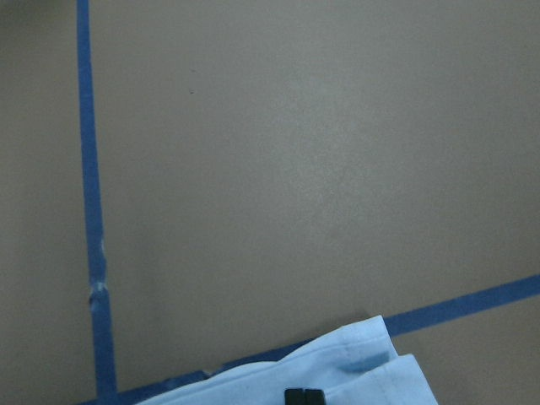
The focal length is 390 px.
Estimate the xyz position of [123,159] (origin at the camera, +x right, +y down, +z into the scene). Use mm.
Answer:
(-97, -27, 256)

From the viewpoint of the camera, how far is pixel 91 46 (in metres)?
0.306

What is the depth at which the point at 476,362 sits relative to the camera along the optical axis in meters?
0.193

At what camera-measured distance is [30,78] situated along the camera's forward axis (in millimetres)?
292

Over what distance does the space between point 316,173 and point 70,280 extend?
15.7 centimetres

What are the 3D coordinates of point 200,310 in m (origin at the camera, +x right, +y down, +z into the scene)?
(-0.038, 0.058, 0.209)

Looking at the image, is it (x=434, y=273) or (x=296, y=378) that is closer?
(x=296, y=378)

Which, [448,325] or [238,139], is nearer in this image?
[448,325]

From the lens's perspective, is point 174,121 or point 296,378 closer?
point 296,378

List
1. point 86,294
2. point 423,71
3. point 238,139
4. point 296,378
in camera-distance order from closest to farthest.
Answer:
point 296,378
point 86,294
point 238,139
point 423,71

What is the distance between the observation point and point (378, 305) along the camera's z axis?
0.207 m

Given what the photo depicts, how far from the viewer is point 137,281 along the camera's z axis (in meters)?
0.217

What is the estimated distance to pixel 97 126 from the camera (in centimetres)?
26.9

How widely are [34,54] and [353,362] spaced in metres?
0.319

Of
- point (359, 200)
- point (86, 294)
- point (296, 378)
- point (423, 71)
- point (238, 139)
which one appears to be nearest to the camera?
point (296, 378)

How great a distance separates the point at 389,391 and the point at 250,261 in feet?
0.311

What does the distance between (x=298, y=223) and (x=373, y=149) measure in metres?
0.073

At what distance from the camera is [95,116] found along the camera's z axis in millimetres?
273

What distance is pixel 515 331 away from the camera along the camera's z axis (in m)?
0.200

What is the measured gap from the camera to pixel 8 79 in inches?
11.50

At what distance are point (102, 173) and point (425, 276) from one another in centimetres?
20.6

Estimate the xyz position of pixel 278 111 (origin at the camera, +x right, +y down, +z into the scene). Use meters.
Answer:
(0.005, -0.062, 0.272)

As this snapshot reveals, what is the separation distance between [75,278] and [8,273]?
0.040 metres
